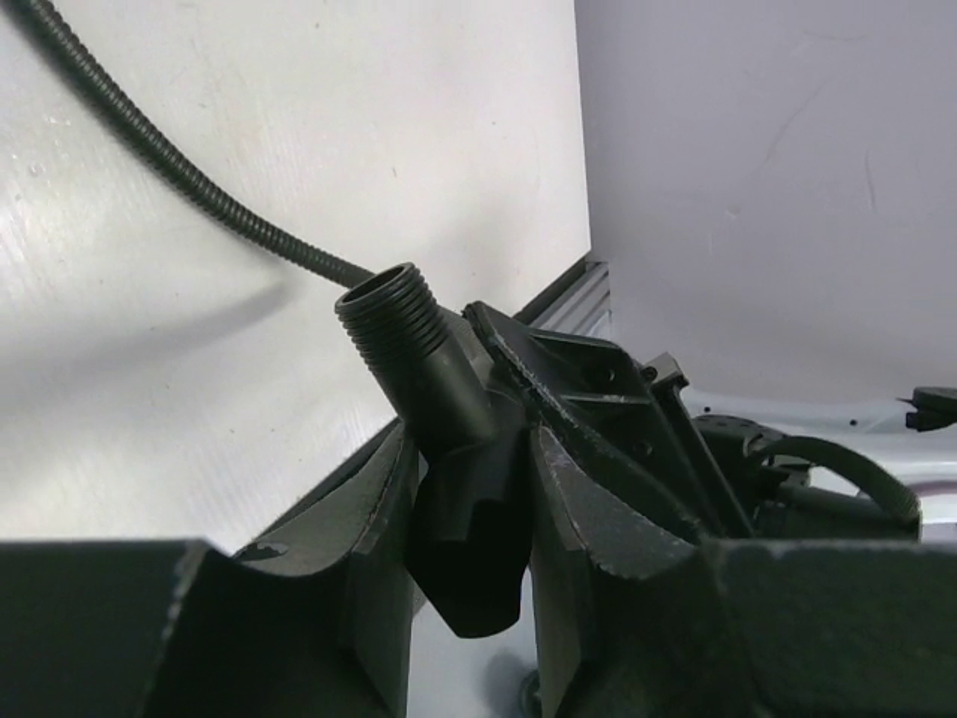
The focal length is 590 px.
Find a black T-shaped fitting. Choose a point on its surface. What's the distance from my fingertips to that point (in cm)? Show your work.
Where the fingertips would meet: at (476, 436), depth ≈ 14.9 cm
Black T-shaped fitting: at (426, 376), depth ≈ 12.9 cm
Forward = object depth − fingertip depth = 12.9 − 14.9 = -2.0 cm
Right of the fingertips ≈ -1.1 cm
Down from the fingertips ≈ -1.5 cm
Distance = √(forward² + right² + down²) = √((-2.0)² + (-1.1)² + (-1.5)²) = 2.7 cm
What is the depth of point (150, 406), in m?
0.277
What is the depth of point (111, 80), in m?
0.240
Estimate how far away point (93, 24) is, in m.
0.238
